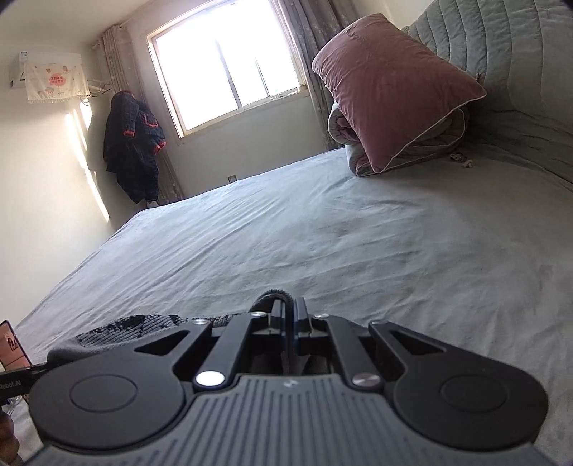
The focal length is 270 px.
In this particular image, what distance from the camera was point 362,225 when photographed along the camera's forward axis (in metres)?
0.555

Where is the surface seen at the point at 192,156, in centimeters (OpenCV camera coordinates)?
(-99.8, -84.0, 253.8)

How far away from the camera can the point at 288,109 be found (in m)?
2.276

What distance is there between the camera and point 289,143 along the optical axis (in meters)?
2.411

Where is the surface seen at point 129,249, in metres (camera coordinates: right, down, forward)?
(-0.726, 0.050, 1.057)

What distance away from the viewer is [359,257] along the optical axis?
17.96 inches

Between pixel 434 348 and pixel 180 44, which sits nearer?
pixel 434 348

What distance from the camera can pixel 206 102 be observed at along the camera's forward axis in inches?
94.50

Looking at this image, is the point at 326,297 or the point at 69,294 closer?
the point at 326,297

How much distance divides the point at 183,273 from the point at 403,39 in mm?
939

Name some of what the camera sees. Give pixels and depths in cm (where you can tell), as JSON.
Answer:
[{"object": "phone screen", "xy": [13, 346]}, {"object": "bed sheet", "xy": [322, 233], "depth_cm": 59.0}, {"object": "grey garment", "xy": [143, 326]}, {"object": "dark jacket", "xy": [134, 151], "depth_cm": 209.2}, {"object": "window", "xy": [229, 68]}]

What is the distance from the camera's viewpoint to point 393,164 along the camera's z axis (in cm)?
82.1

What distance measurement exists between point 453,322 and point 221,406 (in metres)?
0.311

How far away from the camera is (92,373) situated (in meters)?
0.049

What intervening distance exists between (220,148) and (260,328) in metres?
2.646

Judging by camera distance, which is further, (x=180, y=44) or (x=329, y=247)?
(x=180, y=44)

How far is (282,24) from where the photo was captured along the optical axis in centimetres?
190.6

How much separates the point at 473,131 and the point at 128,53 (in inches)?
126.35
